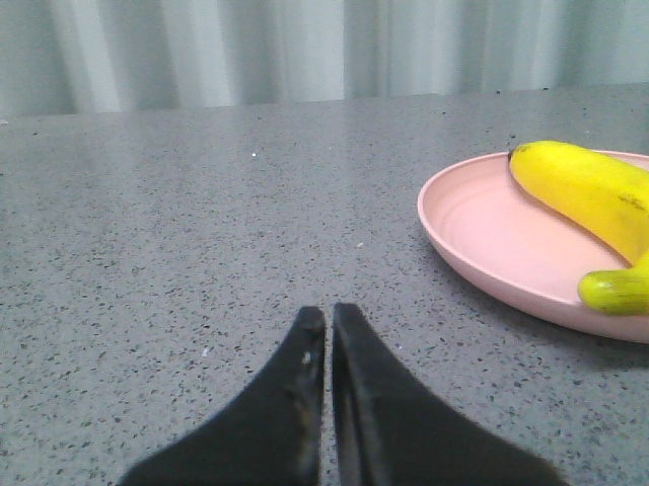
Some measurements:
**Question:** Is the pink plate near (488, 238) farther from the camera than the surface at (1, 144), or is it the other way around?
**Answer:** Probably the surface at (1, 144).

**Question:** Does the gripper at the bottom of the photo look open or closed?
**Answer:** Closed, or nearly so

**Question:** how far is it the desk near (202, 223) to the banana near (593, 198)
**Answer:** Around 244 mm, point to point.

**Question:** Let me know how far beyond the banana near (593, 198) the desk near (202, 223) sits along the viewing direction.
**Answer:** Depth difference is 70 mm.

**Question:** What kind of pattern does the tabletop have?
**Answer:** Small light and dark speckles

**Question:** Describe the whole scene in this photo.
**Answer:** A grey speckled surface fills most of the view, with a pale, ridged backdrop behind it. On the right, a pink plate holding something yellow that looks like a banana is partly cut off by the edge of the photo. A dark, blurry shape that looks like the gripper comes up from the bottom.

